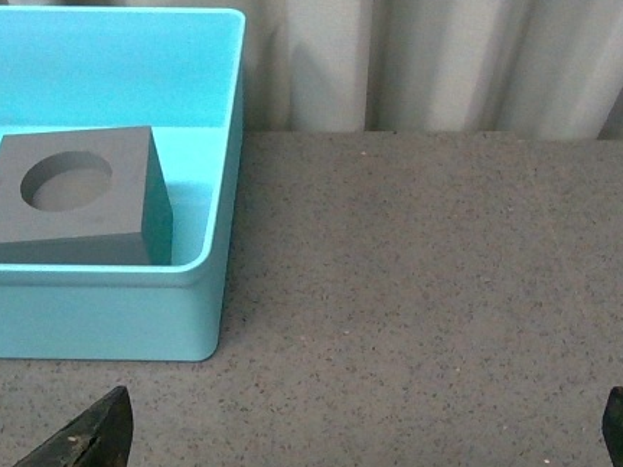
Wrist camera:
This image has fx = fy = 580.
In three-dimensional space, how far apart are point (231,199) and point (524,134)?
Roughly 31.1 centimetres.
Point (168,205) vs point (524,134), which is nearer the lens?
Point (168,205) is closer to the camera.
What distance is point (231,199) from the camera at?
36.9 centimetres.
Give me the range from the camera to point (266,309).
36.5 centimetres from the camera.
